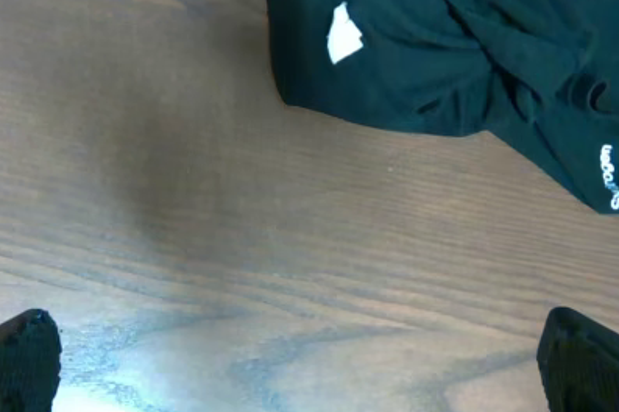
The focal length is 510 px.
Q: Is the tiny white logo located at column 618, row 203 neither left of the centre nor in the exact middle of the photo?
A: Yes.
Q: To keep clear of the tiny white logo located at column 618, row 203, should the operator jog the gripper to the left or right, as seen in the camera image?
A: Left.
